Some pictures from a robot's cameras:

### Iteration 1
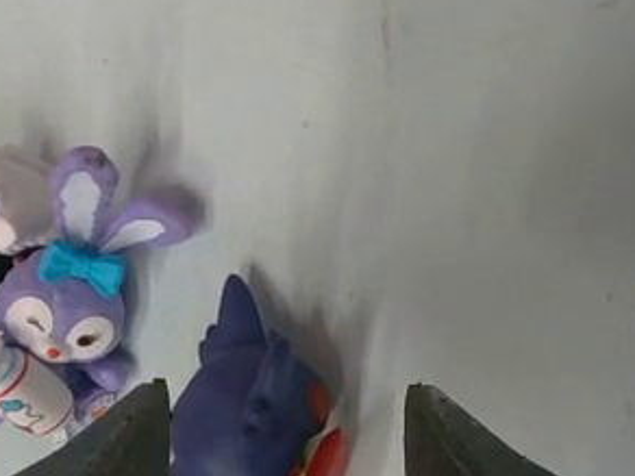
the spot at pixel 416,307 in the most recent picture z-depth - 185 mm.

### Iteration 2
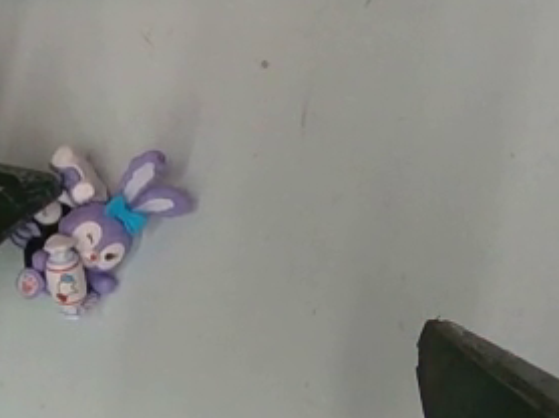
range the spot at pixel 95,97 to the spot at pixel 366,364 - 201 mm.
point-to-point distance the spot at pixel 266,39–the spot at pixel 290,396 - 174 mm.
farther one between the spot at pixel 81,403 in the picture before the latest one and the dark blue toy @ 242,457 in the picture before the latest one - The spot at pixel 81,403 in the picture before the latest one.
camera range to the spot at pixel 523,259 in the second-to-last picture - 169 mm.
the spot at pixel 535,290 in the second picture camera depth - 335 mm.
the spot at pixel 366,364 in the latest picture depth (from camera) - 349 mm.
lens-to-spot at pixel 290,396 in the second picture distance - 356 mm.
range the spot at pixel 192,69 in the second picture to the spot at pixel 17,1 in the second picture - 126 mm.
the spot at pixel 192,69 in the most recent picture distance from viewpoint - 405 mm.
